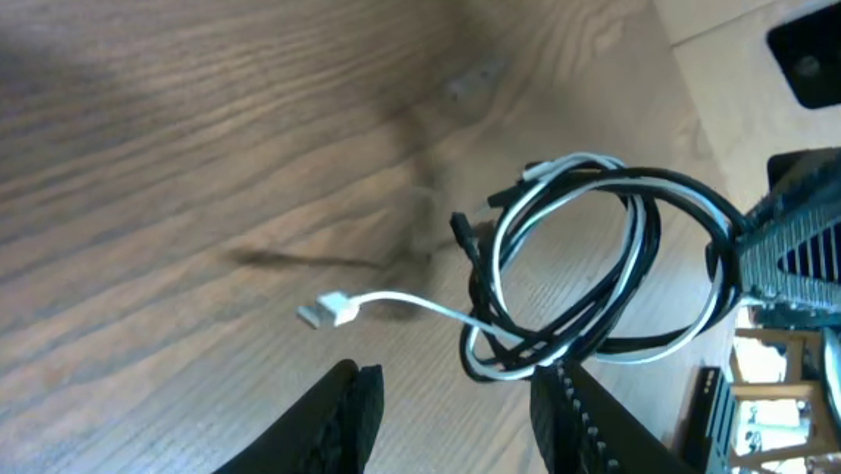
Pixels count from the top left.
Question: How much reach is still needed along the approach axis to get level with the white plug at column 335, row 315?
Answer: Approximately 12.2 cm.

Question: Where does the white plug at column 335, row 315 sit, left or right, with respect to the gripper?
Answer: For the white plug at column 335, row 315, it's left.

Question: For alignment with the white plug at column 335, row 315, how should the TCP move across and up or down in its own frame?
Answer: Move 6.1 cm left and 7.6 cm down.

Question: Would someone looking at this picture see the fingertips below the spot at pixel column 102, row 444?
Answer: No.

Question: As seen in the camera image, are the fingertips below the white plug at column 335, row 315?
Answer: Yes.

